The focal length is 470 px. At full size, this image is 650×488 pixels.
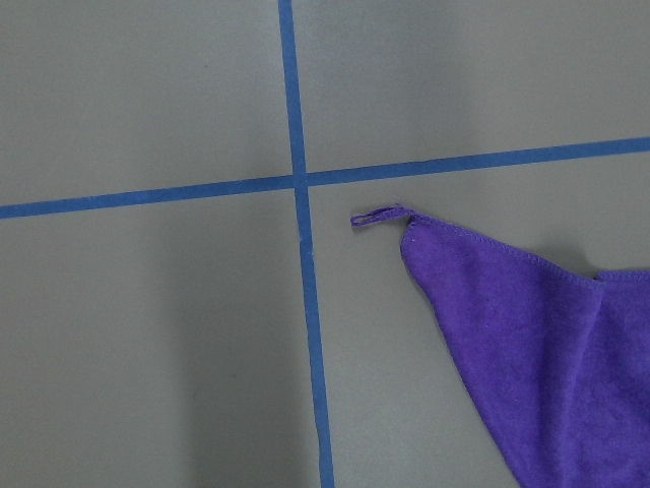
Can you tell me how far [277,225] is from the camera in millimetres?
345

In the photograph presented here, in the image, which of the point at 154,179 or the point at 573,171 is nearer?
the point at 573,171

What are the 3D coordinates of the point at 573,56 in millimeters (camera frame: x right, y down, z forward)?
(174, -131, 330)

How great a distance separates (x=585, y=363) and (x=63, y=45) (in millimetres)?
450

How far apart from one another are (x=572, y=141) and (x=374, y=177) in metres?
0.141

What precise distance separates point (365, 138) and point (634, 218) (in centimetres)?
19.6

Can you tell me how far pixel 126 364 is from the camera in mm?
352

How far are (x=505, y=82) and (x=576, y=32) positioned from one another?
0.061 m

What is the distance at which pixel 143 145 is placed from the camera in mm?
353

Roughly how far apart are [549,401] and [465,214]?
0.142 m

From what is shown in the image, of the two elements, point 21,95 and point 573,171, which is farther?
point 21,95

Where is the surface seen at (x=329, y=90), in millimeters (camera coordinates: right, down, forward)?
(2, -111, 343)

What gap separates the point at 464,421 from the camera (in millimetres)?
335

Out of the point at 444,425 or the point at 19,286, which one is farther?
the point at 19,286

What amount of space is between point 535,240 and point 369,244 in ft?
0.385

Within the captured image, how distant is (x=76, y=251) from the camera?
35.6 centimetres

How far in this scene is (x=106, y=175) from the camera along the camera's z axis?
355 mm

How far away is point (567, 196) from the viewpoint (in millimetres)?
330

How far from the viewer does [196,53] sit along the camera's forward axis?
35.0 cm

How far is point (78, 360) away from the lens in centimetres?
35.5

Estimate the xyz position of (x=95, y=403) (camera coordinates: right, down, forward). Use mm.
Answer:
(-174, 121, 354)
